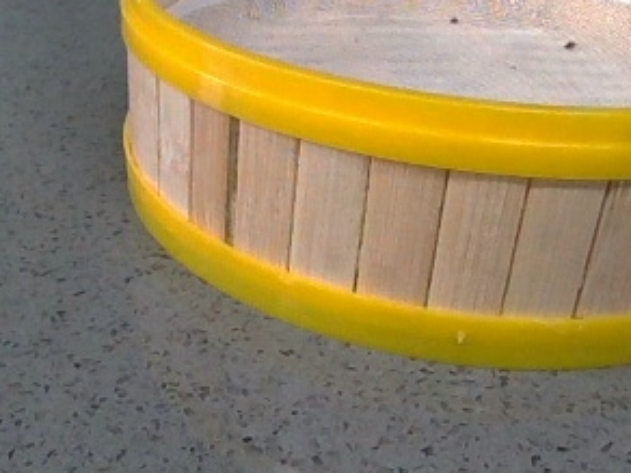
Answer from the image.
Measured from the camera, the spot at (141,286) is 23.2 centimeters away.
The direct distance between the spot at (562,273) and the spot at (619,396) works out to 3.5 centimeters.
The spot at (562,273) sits 20.1 centimeters from the camera.
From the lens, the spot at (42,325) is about 21.3 centimeters away.
